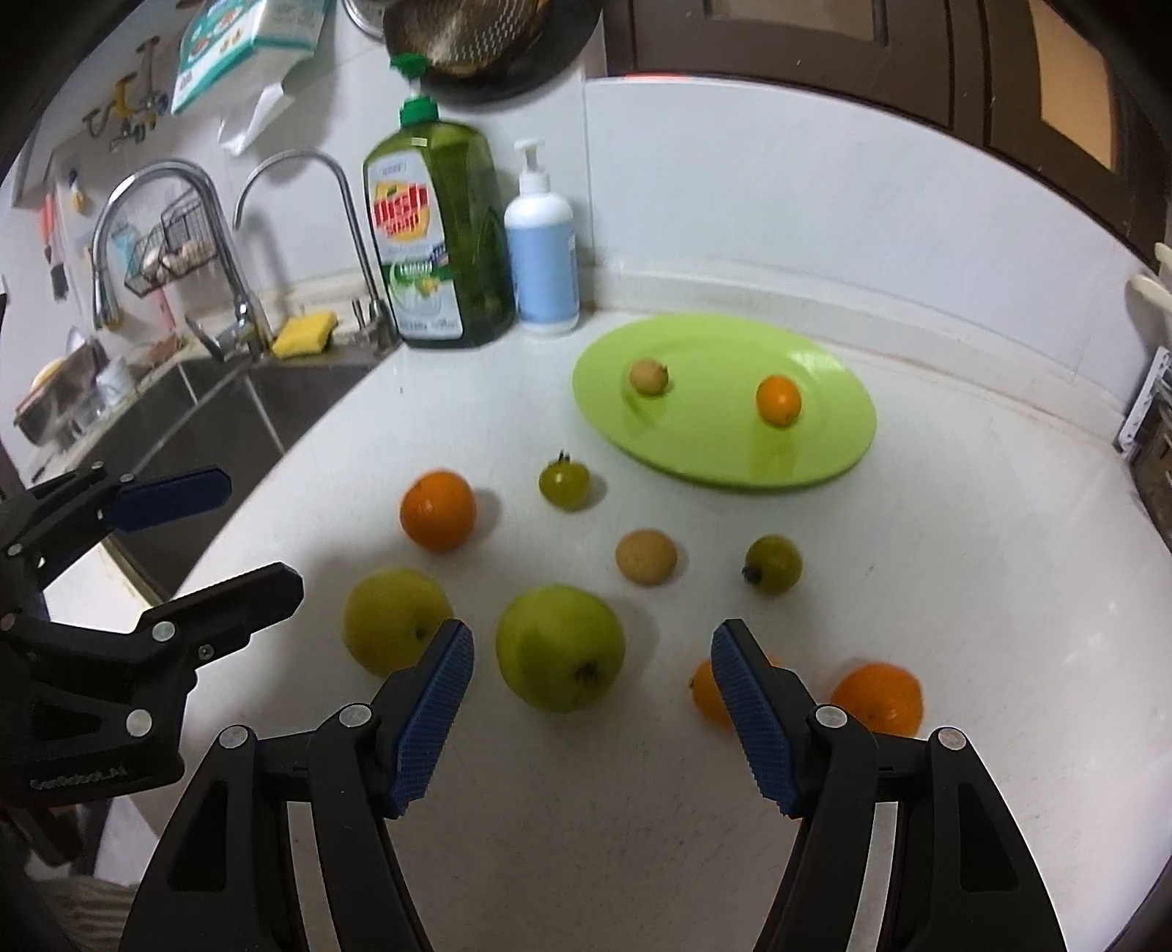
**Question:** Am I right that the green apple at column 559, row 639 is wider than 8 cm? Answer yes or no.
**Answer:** No

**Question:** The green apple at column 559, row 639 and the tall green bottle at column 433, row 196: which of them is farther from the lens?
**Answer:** The tall green bottle

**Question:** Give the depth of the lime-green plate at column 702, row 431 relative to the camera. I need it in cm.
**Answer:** 28.5 cm

